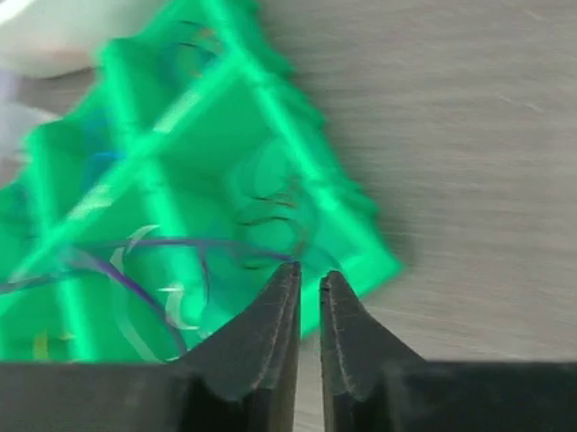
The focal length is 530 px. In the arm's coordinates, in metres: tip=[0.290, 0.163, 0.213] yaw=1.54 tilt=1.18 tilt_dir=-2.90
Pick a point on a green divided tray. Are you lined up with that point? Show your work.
Green divided tray: pixel (194, 142)
Spot straight below the gripper: (502, 312)
Error right in the image ≈ -0.207 m
Error up in the image ≈ 0.130 m
Image right, in the arm's axes = (cos(yaw), sin(yaw)) = (cos(1.54), sin(1.54)) = (0.031, 1.000)
Image up, in the arm's axes = (-sin(yaw), cos(yaw)) = (-1.000, 0.031)
Move = error right × image right + error up × image up = -0.207 × (0.031, 1.000) + 0.130 × (-1.000, 0.031) = (-0.136, -0.203) m
Target = tip + move = (0.290, 0.163) + (-0.136, -0.203) = (0.154, -0.040) m
Distance to move = √((-0.136)² + (-0.203)²) = 0.244 m
Lined up (within 0.02 m)? 0.244 ≥ 0.02, so no
